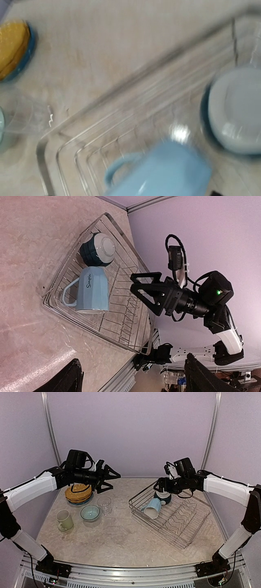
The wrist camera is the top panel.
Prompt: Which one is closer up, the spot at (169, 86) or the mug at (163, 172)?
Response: The mug at (163, 172).

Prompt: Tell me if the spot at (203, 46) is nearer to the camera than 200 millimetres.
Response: No.

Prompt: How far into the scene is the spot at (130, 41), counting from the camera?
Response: About 36.9 centimetres.

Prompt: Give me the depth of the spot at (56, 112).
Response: About 38.8 centimetres.

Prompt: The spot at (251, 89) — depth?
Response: About 17.6 centimetres.

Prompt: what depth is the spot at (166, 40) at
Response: About 33.8 centimetres.

